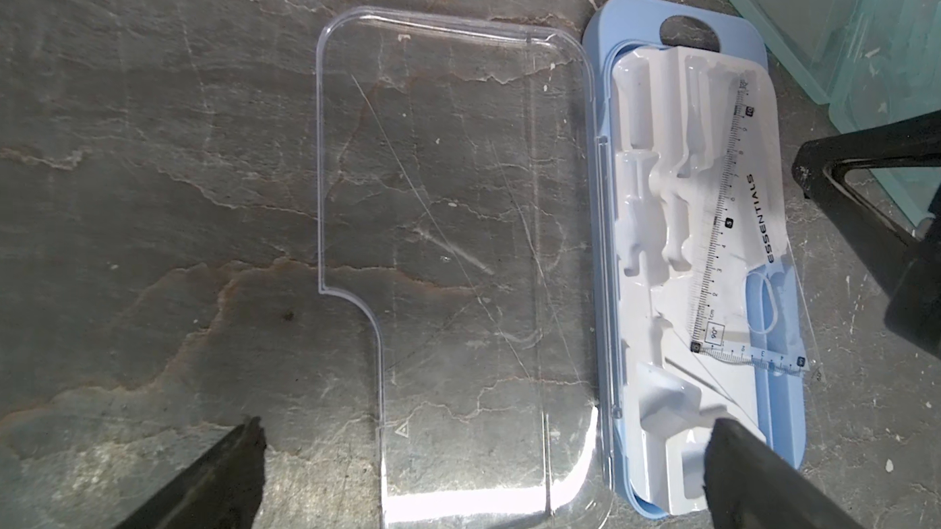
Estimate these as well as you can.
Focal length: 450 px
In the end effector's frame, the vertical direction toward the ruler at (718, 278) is down.
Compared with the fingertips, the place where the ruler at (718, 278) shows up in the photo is higher.
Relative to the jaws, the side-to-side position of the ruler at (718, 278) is 10.0 centimetres right.
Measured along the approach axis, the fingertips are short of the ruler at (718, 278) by 9.6 centimetres.
